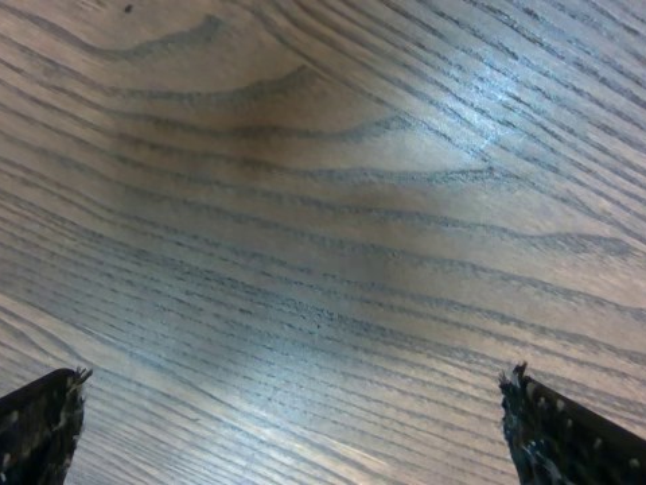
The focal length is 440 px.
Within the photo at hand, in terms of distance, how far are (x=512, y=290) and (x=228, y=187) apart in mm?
102

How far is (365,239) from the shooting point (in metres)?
0.147

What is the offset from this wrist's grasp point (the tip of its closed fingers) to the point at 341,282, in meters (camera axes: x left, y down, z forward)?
(-0.012, -0.020, 0.057)

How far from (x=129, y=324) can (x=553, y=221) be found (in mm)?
152

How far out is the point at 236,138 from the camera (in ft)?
0.448

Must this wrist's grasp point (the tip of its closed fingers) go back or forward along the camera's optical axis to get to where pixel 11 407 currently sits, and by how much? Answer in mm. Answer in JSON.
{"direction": "back", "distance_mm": 25}

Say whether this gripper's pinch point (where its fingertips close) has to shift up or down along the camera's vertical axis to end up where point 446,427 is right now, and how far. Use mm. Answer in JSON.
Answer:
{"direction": "down", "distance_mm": 38}

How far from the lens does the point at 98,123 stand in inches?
5.33

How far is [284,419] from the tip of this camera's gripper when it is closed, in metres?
0.087

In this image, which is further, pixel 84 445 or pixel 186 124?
pixel 84 445

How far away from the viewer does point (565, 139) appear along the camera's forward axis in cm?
13.5

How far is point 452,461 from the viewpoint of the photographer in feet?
0.583

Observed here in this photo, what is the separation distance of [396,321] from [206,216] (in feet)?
0.248

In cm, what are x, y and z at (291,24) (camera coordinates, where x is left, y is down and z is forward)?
(0.9, -6.3, 12.6)

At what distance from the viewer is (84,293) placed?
0.511 feet

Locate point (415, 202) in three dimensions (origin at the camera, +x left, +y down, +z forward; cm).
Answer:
(-2.9, -1.3, 14.2)

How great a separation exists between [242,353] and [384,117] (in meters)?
0.098

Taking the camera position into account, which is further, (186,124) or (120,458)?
(120,458)

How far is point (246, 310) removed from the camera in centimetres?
15.7

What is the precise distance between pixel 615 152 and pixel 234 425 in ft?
0.539

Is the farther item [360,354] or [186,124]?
[360,354]

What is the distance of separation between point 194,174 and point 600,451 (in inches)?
4.86

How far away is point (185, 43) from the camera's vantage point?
128 millimetres

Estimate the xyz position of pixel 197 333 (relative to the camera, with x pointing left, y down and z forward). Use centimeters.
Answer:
(4.7, 3.4, 16.0)

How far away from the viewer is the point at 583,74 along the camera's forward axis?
0.129m
